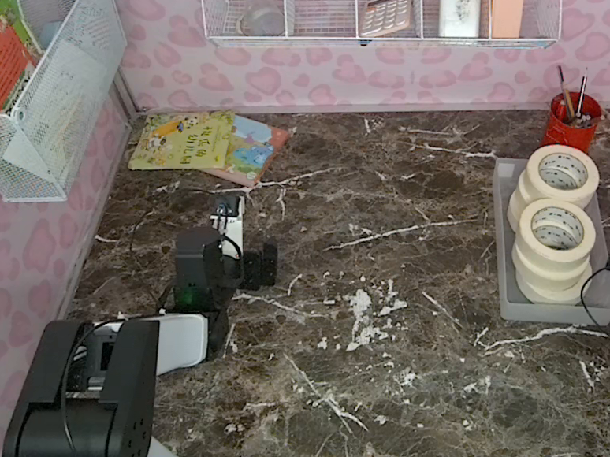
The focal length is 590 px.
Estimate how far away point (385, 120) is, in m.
1.224
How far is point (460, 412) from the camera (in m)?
0.849
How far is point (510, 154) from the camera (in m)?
1.160
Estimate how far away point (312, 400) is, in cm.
86.1
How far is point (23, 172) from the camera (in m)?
0.814
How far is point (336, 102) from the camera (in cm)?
127.4
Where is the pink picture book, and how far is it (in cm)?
(254, 145), 116.2 cm
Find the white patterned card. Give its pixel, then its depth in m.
(460, 15), 0.954 m
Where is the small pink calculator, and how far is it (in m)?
(388, 14), 0.958 m
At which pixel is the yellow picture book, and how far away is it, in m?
(170, 140), 1.184 m
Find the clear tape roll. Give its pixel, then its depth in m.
(254, 22), 0.950 m
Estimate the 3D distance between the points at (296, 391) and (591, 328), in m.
0.465
